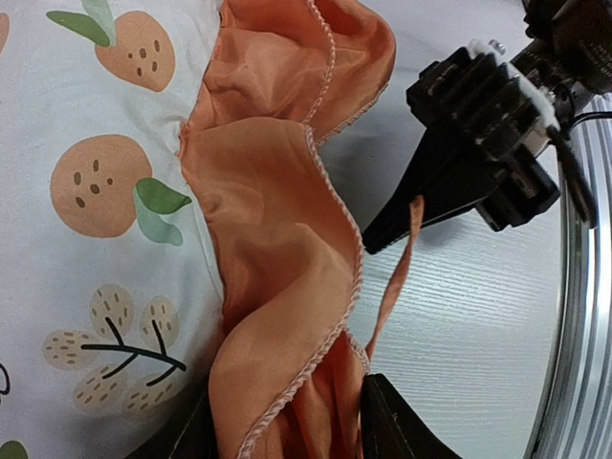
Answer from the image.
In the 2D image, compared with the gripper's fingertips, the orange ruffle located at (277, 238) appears higher.
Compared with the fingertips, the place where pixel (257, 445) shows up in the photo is lower.
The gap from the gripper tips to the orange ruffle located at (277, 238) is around 2 in.
